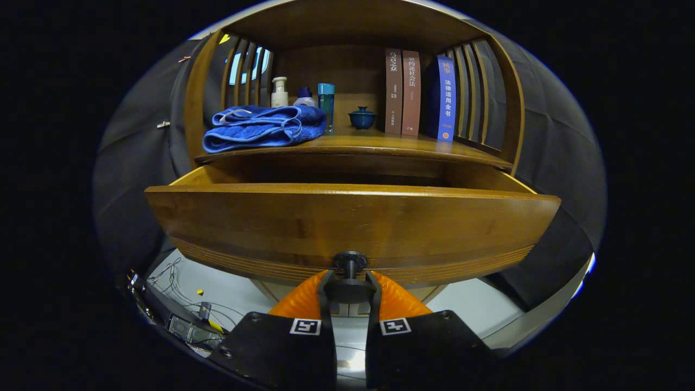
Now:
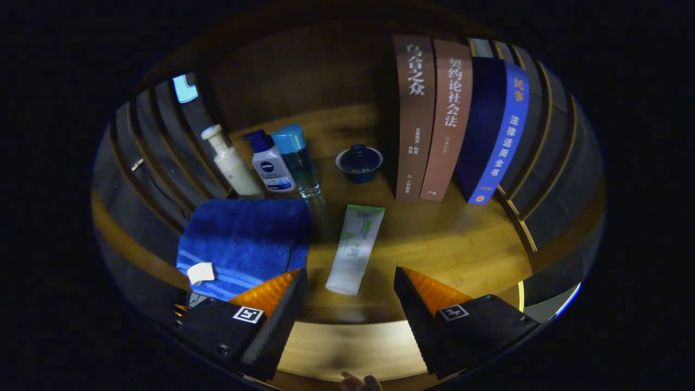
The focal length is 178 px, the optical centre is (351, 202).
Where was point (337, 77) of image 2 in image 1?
[356, 76]
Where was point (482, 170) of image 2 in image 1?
[438, 112]
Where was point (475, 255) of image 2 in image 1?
[447, 147]
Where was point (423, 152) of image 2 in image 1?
[399, 97]
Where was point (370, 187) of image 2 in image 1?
[368, 131]
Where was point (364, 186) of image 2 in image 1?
[364, 131]
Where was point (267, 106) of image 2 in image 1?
[309, 86]
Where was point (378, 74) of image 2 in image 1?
[379, 78]
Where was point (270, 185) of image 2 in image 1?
hidden
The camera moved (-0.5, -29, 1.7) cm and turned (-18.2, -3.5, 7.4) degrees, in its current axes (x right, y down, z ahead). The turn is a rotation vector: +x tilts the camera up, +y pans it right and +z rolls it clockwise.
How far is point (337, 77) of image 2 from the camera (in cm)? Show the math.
Match in image 1: (356, 76)
Lens distortion: too large to triangulate
Depth by eye: about 22.9 cm
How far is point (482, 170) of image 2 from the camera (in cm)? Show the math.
Match in image 1: (438, 112)
Lens distortion: too large to triangulate
Depth by eye: about 19.1 cm
